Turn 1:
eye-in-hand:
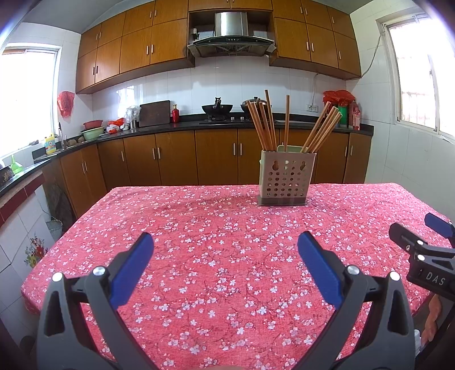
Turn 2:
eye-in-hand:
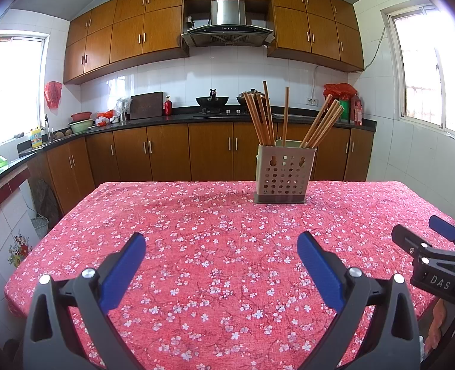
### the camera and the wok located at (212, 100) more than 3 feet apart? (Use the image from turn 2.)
yes

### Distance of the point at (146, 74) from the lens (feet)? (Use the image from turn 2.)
5.7 feet

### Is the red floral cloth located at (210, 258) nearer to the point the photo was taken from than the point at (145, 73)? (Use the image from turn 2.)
yes

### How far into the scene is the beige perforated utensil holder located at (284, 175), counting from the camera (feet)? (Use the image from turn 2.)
1.3 feet

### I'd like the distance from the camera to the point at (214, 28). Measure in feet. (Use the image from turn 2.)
3.9 feet

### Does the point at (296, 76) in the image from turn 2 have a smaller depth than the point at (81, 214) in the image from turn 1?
no

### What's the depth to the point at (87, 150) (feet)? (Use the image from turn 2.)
4.9 feet

